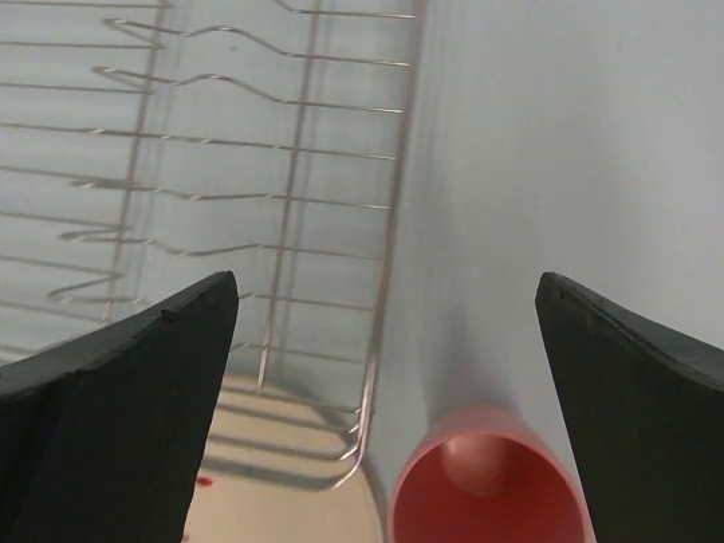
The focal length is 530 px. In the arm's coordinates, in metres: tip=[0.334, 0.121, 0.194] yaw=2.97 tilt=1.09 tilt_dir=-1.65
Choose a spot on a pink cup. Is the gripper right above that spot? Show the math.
Pink cup: pixel (490, 494)
Where the gripper would land: (440, 295)
Error right in the picture ≈ 0.026 m
Error up in the picture ≈ -0.112 m
Picture right, in the arm's axes = (cos(yaw), sin(yaw)) = (cos(2.97), sin(2.97)) = (-0.985, 0.171)
Picture up, in the arm's axes = (-sin(yaw), cos(yaw)) = (-0.171, -0.985)
Move = error right × picture right + error up × picture up = 0.026 × (-0.985, 0.171) + (-0.112) × (-0.171, -0.985) = (-0.006, 0.115) m
Target = tip + move = (0.334, 0.121) + (-0.006, 0.115) = (0.328, 0.236) m
Length of the move = √((-0.006)² + 0.115²) = 0.115 m
Lined up (within 0.02 m)? 0.115 ≥ 0.02, so no
